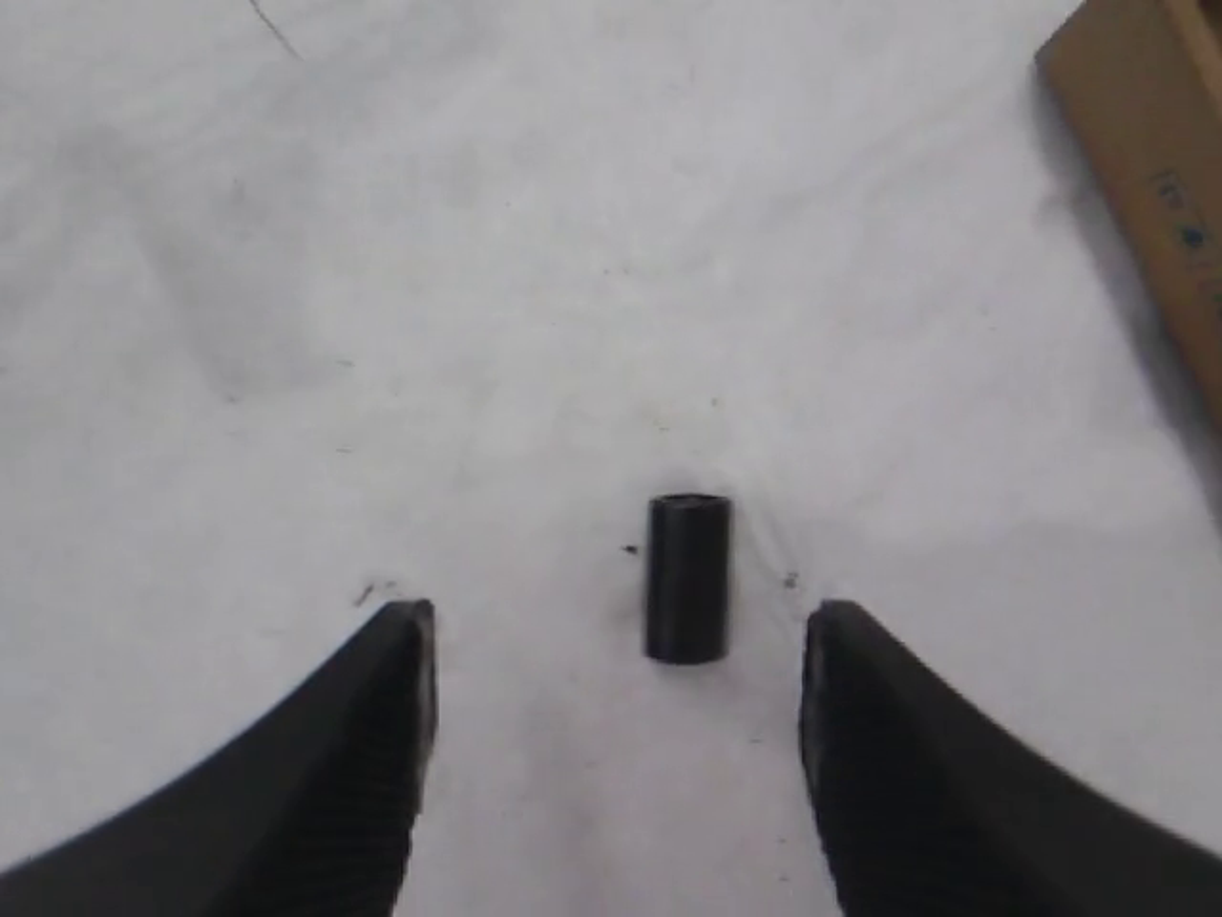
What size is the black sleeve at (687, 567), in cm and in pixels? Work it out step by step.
True size ~ 3.6 cm
Edges: (684, 666), (690, 494)
Apparent size = sqrt((690 - 684)**2 + (666 - 494)**2) = 172 px
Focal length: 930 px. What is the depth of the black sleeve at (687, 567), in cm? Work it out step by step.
Distance = focal length * true size / apparent size = 930 * 3.6 / 172 = 19.5 cm
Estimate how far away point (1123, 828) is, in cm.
7.1
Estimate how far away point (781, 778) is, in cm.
21.0
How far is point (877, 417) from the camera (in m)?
0.205
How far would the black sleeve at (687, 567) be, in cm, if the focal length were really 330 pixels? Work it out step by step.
Distance = focal length * true size / apparent size = 330 * 3.6 / 172 = 6.9 cm
